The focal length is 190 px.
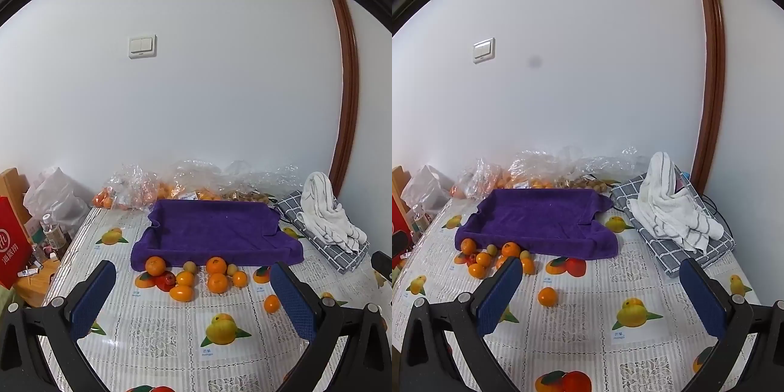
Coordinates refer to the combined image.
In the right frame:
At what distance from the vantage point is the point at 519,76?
491 mm

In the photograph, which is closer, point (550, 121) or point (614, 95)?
point (614, 95)

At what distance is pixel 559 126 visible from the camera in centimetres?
58.7

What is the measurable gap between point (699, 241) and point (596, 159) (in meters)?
0.36

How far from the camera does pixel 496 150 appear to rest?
2.052ft

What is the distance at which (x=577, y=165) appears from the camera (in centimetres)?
56.0

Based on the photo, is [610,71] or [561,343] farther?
[610,71]

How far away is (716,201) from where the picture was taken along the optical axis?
0.55m

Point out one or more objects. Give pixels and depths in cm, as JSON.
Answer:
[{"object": "tray", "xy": [537, 220], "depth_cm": 47.0}, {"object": "grey checked cloth", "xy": [665, 253], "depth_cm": 34.2}]

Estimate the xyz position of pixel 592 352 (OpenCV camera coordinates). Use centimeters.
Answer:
(0.3, 23.4, 20.5)

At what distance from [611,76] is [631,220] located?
17.63 inches

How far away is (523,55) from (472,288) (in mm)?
664

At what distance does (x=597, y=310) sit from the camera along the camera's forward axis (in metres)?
0.27

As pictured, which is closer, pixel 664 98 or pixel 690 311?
pixel 690 311

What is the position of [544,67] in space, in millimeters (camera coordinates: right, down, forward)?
(-145, -414, 481)

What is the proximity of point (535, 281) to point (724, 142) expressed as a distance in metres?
0.68

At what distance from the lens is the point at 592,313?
268 millimetres

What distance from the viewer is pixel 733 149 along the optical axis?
441 mm
